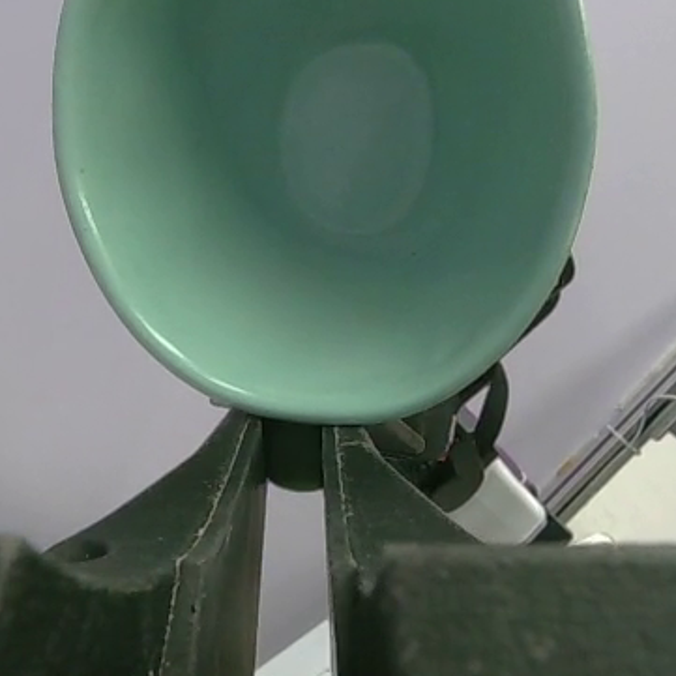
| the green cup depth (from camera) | 15 centimeters |
